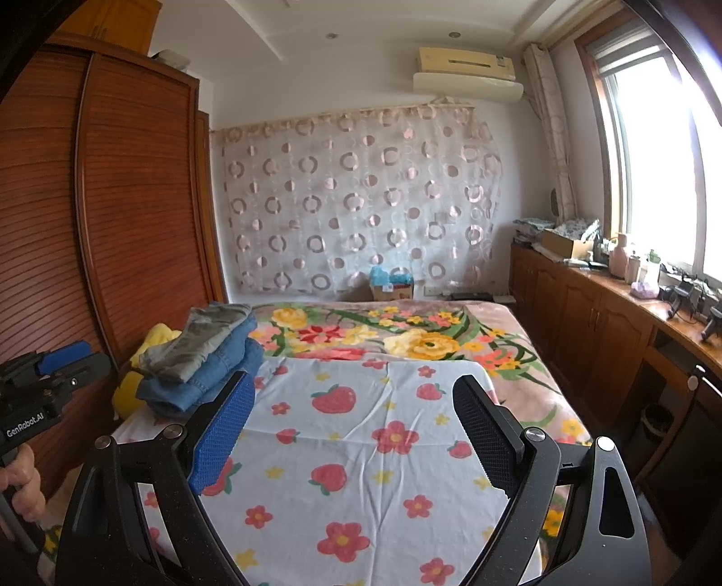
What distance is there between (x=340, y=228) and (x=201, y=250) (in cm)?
112.2

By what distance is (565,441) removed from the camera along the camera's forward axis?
1.690 ft

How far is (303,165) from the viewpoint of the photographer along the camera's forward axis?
1.951 m

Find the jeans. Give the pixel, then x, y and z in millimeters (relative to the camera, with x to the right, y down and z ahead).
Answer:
(211, 374), at (-244, 130, 424)

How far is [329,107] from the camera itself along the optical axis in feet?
5.855

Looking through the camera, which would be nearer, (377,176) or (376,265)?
(377,176)

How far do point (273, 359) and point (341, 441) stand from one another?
0.950ft

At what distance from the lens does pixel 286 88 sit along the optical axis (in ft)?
5.729

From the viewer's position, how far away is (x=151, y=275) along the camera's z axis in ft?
3.013

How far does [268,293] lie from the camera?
7.728 feet

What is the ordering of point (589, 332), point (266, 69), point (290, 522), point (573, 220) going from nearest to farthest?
point (290, 522) < point (589, 332) < point (573, 220) < point (266, 69)

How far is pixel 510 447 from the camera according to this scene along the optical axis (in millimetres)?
64

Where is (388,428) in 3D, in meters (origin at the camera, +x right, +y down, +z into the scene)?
(0.053, 0.197, 0.391)

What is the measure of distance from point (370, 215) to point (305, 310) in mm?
961

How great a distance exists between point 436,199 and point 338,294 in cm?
108.9

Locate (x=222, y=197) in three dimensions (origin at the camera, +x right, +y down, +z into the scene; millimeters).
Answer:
(-1124, -872, 2082)

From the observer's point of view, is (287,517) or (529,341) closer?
(287,517)

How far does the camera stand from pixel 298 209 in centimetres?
208.0
